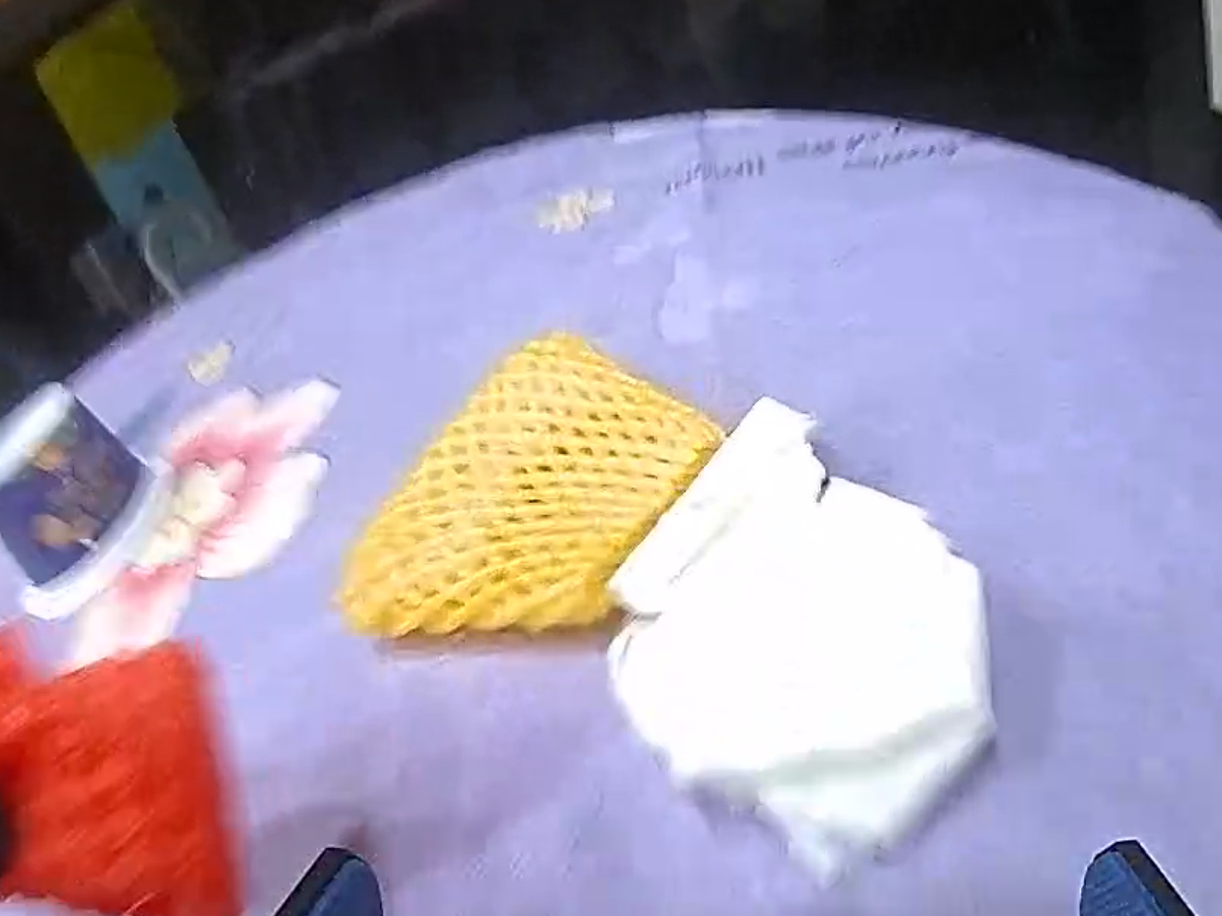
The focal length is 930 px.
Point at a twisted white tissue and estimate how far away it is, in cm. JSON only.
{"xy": [800, 660], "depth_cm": 16.2}
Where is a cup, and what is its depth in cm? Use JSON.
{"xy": [67, 497], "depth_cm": 29.7}
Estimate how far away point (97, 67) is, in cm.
88.3
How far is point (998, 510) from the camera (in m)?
0.202
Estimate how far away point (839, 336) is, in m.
0.261
